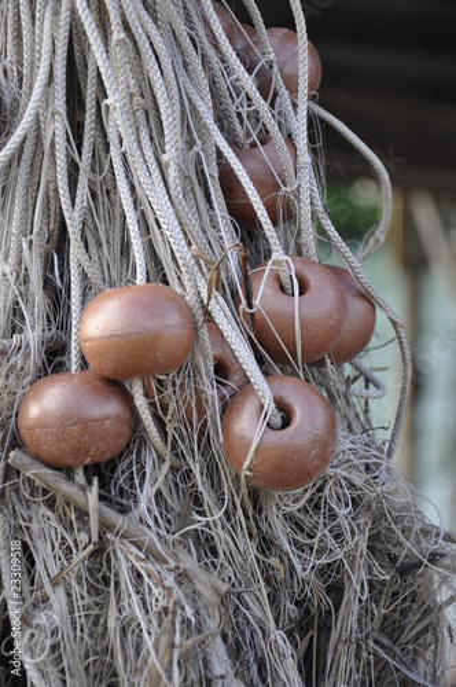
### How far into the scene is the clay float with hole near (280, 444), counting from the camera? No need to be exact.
About 80cm.

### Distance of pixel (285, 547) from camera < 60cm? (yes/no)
no

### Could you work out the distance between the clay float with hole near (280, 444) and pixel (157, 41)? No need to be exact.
~30cm

